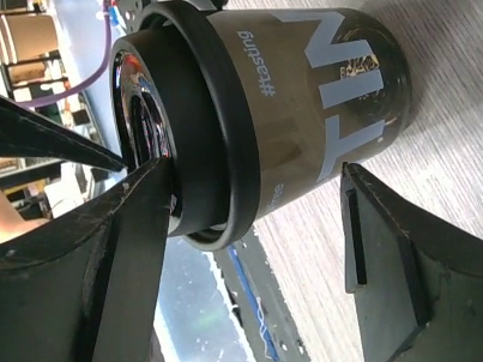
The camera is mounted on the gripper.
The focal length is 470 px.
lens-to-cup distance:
13.7 cm
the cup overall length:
10.8 cm
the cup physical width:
6.9 cm
